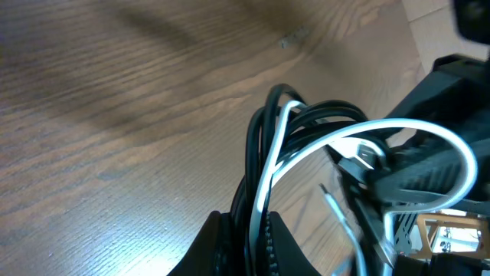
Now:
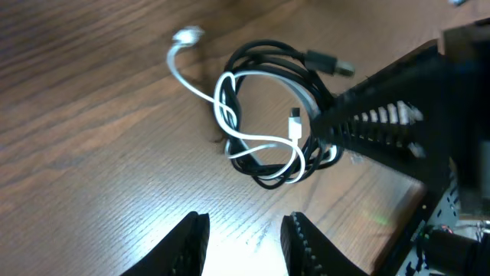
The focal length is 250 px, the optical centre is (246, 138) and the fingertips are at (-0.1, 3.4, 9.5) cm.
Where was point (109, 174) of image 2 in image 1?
[144, 187]
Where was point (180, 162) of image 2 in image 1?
[201, 181]
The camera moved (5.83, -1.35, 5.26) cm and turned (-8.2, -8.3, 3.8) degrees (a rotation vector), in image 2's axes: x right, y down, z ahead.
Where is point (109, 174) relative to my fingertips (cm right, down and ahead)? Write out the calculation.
Same point in image 1: (144, 187)
Lens distortion: small
Corrected for the turn = (144, 187) rotated by (8.2, 8.3, -3.8) degrees = (188, 154)
Disparity in x = 188 − 109 = 79 px
Pixels from centre = 188 − 246 = -58 px
Depth = (focal length × move right − pixels from centre × move ahead) ÷ disparity = (250 × 5.83 − (-58) × 5.26) ÷ 79 = (1457.5 − (-305.08)) ÷ 79 = 1762.58 ÷ 79 = 22.3 cm
Right of the camera ≈ -12.4 cm
Down from the camera ≈ 3.2 cm
From the fingertips = (right, down, depth) − fingertips = (-12.4, 3.2, 22.3) − (-0.1, 3.4, 9.5) = (-12.3, -0.2, 12.8) cm
Between the fingers? no
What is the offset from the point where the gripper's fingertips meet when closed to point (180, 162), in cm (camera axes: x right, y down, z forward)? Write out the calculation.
Same point in image 1: (201, 181)
Lens distortion: small
Corrected for the turn = (201, 181) rotated by (8.2, 8.3, -3.8) degrees = (240, 146)
Disparity in x = 240 − 180 = 60 px
Pixels from centre = 240 − 246 = -6 px
Depth = (focal length × move right − pixels from centre × move ahead) ÷ disparity = (250 × 5.83 − (-6) × 5.26) ÷ 60 = (1457.5 − (-31.56)) ÷ 60 = 1489.06 ÷ 60 = 24.8 cm
Right of the camera = (x − centre x) × depth ÷ focal length = (180 − 246) × 24.8 ÷ 250 = -6.5 cm
Down from the camera = (y − centre y) × depth ÷ focal length = (162 − 138) × 24.8 ÷ 250 = 2.4 cm
From the fingertips = (right, down, depth) − fingertips = (-6.5, 2.4, 24.8) − (-0.1, 3.4, 9.5) = (-6.4, -1.0, 15.3) cm
Between the fingers? no
